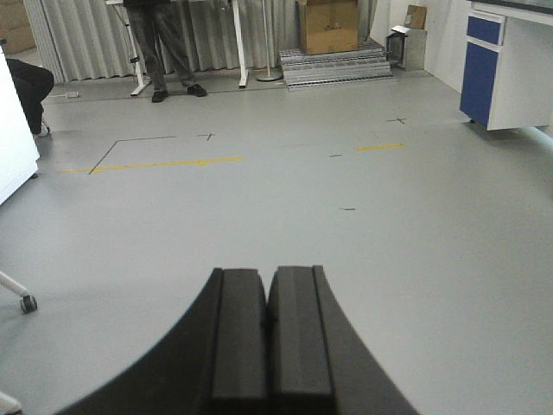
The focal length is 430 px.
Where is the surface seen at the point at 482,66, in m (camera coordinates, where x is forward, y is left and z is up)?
(2.353, -1.179, 0.670)

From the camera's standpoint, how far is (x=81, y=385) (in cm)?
118.3

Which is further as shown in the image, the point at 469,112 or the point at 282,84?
the point at 282,84

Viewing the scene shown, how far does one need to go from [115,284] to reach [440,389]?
1.109 meters

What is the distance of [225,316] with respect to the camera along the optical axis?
10.4 centimetres

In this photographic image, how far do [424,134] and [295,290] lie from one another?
2.692 metres

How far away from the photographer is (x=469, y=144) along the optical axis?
2409mm

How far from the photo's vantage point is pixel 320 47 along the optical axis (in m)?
3.956

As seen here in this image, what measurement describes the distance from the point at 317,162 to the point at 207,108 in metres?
1.399

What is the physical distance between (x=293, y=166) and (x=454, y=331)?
4.188ft

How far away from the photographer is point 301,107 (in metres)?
3.267

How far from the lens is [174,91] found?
401.7 cm

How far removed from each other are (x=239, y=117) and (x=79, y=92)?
6.656 ft

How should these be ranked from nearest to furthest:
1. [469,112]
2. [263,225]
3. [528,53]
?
[263,225] → [528,53] → [469,112]

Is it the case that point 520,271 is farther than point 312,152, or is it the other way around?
point 312,152

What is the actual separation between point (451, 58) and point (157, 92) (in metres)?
2.448

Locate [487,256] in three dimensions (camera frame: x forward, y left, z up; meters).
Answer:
(1.540, -0.791, -0.243)

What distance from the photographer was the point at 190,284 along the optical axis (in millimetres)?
1523

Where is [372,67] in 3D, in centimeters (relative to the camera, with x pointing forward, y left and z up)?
(382.4, -94.5, 107.8)

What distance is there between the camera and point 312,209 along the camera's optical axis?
75.59 inches

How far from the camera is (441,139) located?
250.4 centimetres

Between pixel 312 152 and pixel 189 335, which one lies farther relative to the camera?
pixel 312 152

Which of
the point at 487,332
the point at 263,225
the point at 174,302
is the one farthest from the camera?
the point at 263,225
